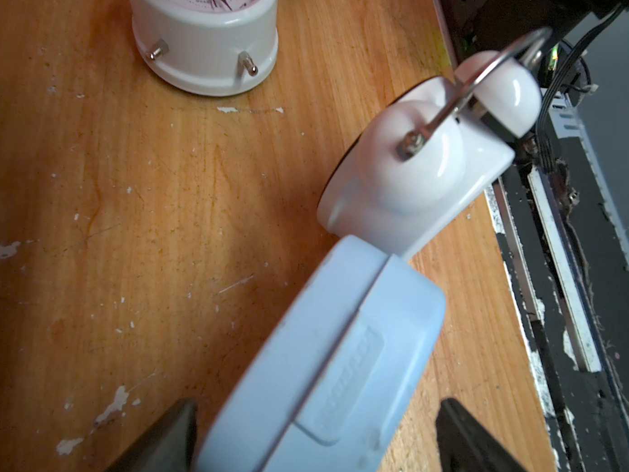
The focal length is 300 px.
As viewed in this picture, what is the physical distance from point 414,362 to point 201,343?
4.44 inches

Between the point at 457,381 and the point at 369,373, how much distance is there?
0.13m

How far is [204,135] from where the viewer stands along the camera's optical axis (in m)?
0.19

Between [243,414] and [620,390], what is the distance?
0.873 ft

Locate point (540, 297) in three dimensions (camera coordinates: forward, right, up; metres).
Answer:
(0.214, 0.158, -0.041)

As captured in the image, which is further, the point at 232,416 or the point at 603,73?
the point at 603,73

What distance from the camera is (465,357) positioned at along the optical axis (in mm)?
186

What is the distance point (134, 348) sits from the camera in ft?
0.48

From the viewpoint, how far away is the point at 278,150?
0.20m

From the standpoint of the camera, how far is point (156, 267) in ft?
0.52

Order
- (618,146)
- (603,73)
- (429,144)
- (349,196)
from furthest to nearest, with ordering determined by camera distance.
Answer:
(603,73) → (618,146) → (349,196) → (429,144)

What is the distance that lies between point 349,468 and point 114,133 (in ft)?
0.63

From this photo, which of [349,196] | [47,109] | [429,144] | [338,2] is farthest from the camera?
[338,2]

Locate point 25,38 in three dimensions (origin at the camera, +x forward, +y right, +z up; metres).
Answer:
(0.176, -0.167, 0.107)

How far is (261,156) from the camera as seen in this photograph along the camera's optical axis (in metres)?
0.19

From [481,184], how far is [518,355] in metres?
0.14

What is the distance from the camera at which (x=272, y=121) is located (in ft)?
0.66

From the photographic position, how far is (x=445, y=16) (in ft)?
0.91

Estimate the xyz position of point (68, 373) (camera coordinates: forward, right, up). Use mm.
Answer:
(137, -112, -58)

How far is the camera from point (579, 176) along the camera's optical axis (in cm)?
25.6

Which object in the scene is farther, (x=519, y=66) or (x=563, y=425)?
(x=563, y=425)

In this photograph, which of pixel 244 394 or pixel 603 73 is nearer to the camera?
pixel 244 394

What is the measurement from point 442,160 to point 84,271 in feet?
0.55
